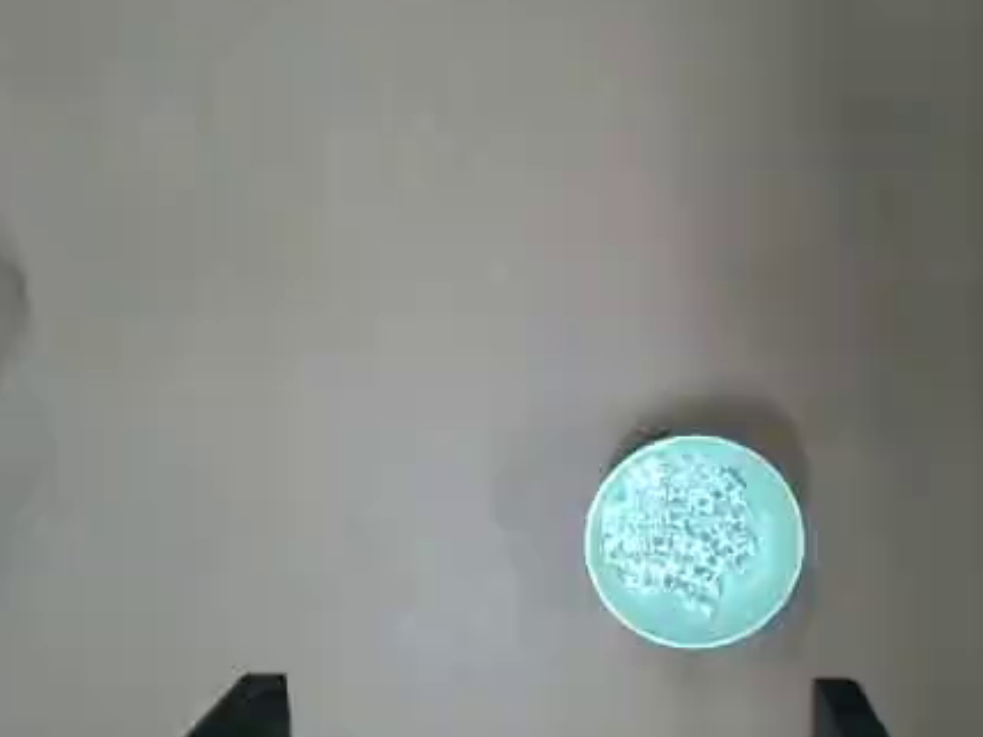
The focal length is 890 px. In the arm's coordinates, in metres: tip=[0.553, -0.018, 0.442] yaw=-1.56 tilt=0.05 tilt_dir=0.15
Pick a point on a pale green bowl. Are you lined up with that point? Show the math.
Pale green bowl: pixel (658, 618)
Where the gripper would land: (606, 424)
Error right in the image ≈ 0.034 m
Error up in the image ≈ -0.122 m
Image right, in the arm's axes = (cos(yaw), sin(yaw)) = (cos(-1.56), sin(-1.56)) = (0.011, -1.000)
Image up, in the arm's axes = (-sin(yaw), cos(yaw)) = (1.000, 0.011)
Move = error right × image right + error up × image up = 0.034 × (0.011, -1.000) + (-0.122) × (1.000, 0.011) = (-0.122, -0.035) m
Target = tip + move = (0.553, -0.018) + (-0.122, -0.035) = (0.431, -0.053) m
Length of the move = √((-0.122)² + (-0.035)²) = 0.127 m
Lined up (within 0.02 m)? 0.127 ≥ 0.02, so no
